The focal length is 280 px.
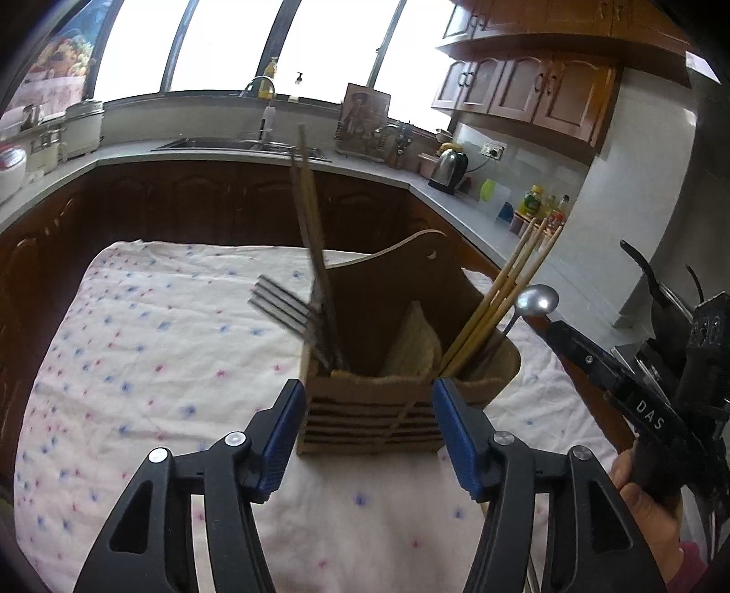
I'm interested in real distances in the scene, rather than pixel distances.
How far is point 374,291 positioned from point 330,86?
5.657ft

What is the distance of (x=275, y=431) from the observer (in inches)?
3.09

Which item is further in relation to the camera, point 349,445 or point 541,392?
point 541,392

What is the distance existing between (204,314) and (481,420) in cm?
31.0

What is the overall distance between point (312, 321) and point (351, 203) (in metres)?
1.077

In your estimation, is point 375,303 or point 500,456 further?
point 375,303

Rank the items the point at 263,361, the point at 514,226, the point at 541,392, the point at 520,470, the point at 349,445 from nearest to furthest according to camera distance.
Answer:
the point at 520,470 → the point at 349,445 → the point at 263,361 → the point at 541,392 → the point at 514,226

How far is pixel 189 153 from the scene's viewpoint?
76.0 cm

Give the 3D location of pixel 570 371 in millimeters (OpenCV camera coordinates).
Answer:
(411, 120, 457)

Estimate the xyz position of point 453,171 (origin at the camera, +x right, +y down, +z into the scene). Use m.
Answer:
(0.393, -0.658, 1.153)

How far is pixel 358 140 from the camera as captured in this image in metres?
1.264

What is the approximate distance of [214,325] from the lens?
283 mm

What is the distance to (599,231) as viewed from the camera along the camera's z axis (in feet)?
2.050

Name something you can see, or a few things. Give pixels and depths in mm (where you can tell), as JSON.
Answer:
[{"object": "dark cabinets", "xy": [192, 205], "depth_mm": 904}, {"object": "spoon", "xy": [536, 301], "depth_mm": 175}, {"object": "wooden holder", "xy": [370, 424], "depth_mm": 185}, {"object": "grey counter", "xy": [461, 205]}, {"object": "fork", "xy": [285, 310]}]

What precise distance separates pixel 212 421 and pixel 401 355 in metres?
0.171

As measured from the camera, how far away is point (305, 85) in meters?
1.202

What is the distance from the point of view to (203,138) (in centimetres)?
110.9

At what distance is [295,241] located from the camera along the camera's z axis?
1162mm
